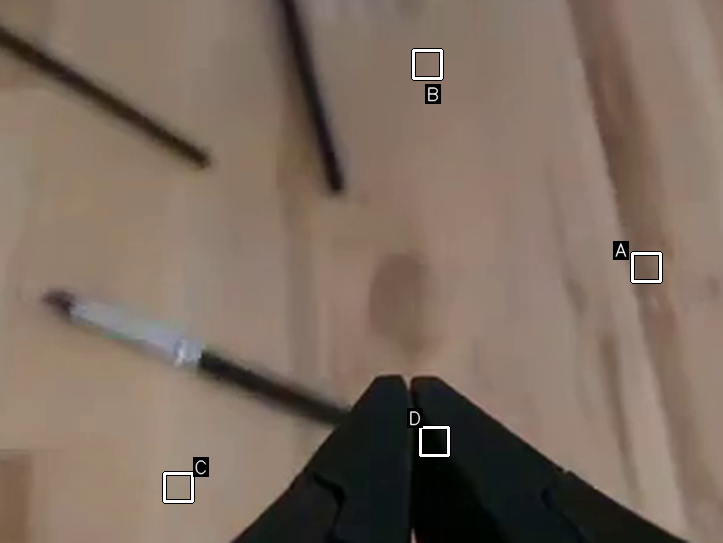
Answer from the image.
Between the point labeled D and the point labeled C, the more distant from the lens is the point labeled C.
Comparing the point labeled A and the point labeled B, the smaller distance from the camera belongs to the point labeled A.
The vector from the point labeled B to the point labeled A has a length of 9.7 cm.
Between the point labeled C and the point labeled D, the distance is 12.4 cm.
